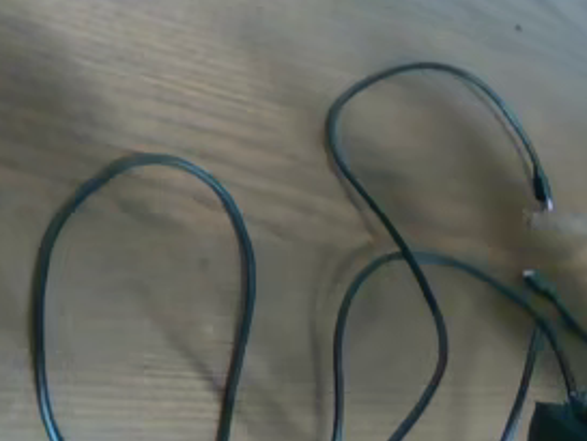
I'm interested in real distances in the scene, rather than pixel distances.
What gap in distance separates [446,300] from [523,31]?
27.9cm

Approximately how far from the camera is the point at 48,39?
36.0 cm

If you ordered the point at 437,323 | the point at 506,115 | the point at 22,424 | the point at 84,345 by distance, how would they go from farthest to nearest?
the point at 506,115, the point at 437,323, the point at 84,345, the point at 22,424

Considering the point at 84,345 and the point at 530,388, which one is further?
the point at 530,388

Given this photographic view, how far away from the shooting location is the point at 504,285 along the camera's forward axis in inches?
19.40

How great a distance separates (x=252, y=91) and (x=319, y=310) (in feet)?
0.453

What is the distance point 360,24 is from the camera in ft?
1.642

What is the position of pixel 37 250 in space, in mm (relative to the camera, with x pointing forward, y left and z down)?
(322, 122, 14)

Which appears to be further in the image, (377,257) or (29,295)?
(377,257)

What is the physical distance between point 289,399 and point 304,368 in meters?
0.019

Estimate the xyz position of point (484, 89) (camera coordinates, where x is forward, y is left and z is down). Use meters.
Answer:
(0.554, -0.146, -0.102)

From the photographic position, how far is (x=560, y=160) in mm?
576

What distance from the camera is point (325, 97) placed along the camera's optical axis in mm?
459

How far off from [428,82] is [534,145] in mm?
107

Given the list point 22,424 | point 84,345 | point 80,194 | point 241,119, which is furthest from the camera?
point 241,119

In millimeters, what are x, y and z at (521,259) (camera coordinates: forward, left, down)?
(510, -157, 26)

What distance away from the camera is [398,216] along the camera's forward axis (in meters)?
0.459

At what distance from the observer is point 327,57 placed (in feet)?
1.548

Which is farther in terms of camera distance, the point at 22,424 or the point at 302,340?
the point at 302,340

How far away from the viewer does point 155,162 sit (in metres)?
0.374

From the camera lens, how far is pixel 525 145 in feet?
1.827

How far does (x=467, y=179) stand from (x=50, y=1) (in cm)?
30.5

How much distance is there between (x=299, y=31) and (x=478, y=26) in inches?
7.31
